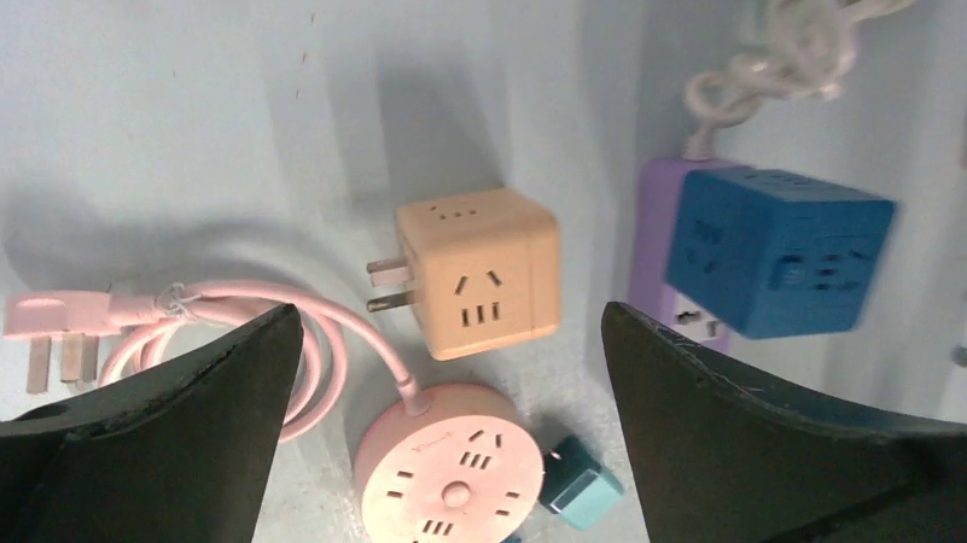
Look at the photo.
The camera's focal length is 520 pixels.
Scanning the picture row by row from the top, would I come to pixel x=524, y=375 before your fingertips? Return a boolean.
False
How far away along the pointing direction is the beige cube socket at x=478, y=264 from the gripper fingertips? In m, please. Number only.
0.043
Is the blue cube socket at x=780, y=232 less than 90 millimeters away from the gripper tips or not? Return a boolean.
False
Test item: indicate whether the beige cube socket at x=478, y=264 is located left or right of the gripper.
right
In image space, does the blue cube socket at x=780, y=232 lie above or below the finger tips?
Above
